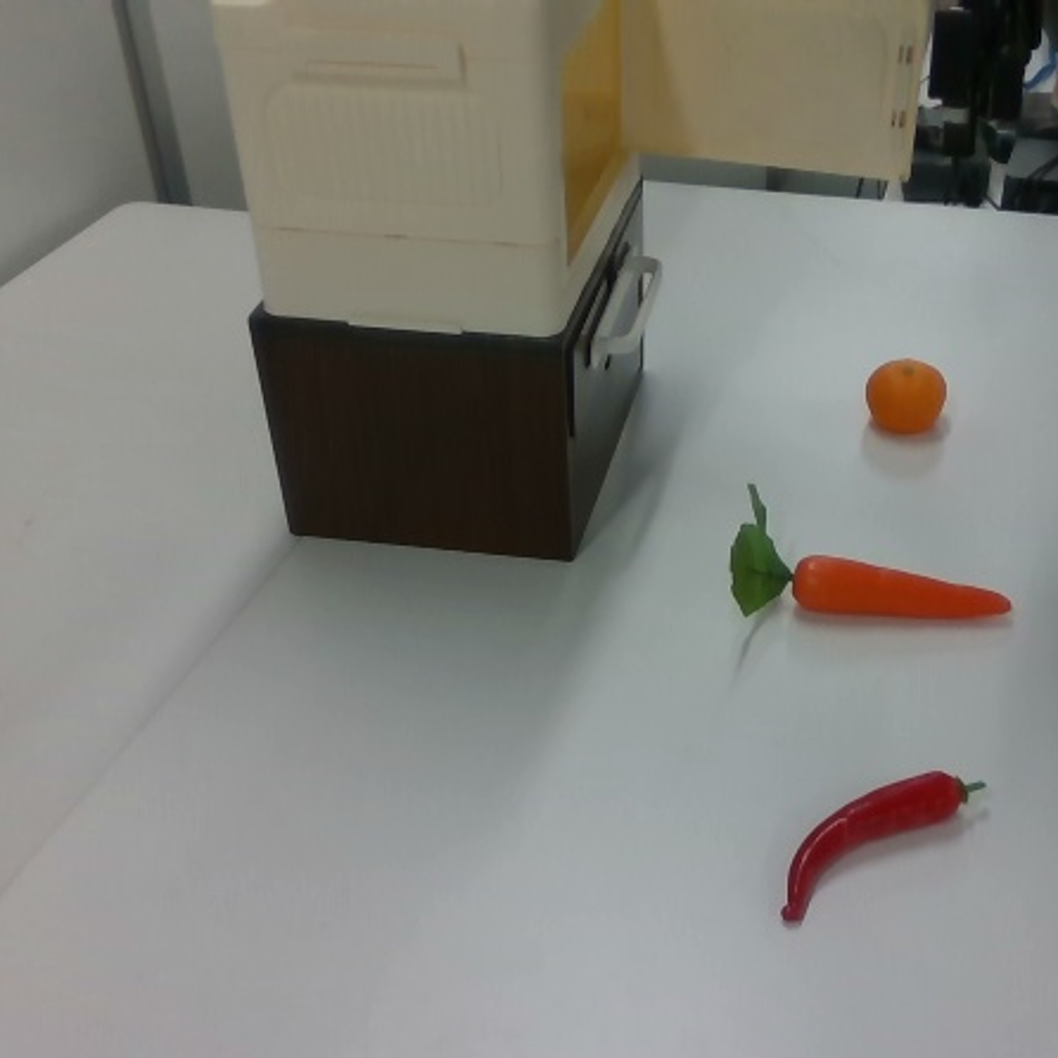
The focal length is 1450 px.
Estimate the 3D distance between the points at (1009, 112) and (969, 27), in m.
0.143
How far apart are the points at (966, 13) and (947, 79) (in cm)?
5.4
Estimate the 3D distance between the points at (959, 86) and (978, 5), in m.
0.056
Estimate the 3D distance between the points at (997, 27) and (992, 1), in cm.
1.8
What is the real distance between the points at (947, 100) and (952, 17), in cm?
5.4
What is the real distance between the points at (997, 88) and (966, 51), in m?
0.128
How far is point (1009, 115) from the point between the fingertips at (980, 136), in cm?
4.4
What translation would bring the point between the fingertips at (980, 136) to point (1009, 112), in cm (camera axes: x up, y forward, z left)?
2.5, 2.4, -2.8
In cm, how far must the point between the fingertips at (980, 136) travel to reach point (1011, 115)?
4.4
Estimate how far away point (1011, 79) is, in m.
1.075
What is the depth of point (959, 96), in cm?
98.3
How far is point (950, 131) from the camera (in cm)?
101.9
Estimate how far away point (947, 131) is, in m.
1.020
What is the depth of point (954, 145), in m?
1.022
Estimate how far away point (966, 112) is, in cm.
101.0
